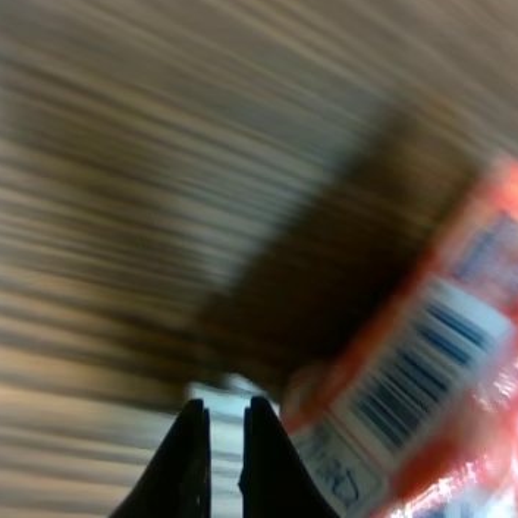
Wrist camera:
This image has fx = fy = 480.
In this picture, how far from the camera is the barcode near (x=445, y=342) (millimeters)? Somewhere near 93 millimeters.
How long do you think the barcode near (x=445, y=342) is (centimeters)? Roughly 3.3 centimeters at its longest.
